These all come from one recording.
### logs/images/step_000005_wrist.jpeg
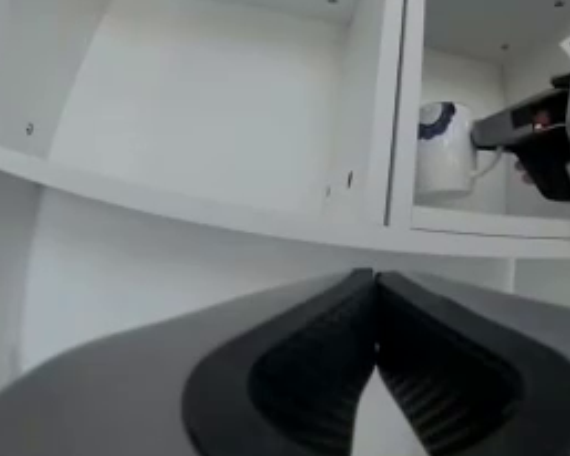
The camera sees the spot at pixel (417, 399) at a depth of 10.2 centimetres.
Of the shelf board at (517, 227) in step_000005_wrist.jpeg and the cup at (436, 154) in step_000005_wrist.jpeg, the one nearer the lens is the shelf board.
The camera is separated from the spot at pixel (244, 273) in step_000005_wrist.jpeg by 46.3 centimetres.
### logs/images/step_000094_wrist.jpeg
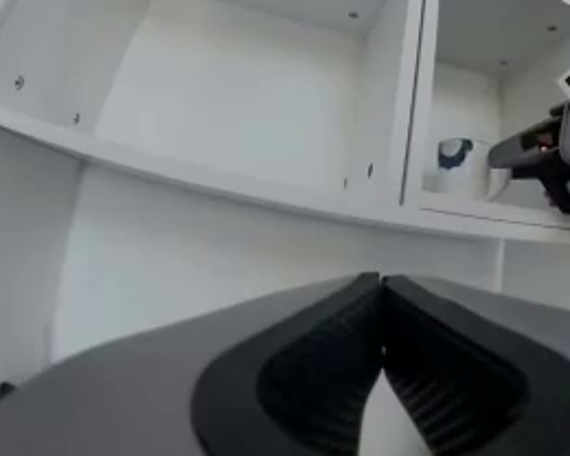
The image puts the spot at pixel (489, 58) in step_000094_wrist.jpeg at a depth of 43.5 centimetres.
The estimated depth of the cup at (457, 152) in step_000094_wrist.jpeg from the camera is 36.5 centimetres.
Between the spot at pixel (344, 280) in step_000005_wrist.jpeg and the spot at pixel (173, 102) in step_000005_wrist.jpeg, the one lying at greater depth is the spot at pixel (173, 102) in step_000005_wrist.jpeg.
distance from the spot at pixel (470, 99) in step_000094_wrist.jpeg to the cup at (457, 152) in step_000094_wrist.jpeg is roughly 22.0 centimetres
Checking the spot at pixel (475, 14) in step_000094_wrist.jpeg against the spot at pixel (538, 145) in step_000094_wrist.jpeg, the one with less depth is the spot at pixel (538, 145) in step_000094_wrist.jpeg.
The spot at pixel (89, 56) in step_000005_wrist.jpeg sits 44.7 centimetres from the camera.
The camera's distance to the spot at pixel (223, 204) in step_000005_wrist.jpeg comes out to 20.6 centimetres.
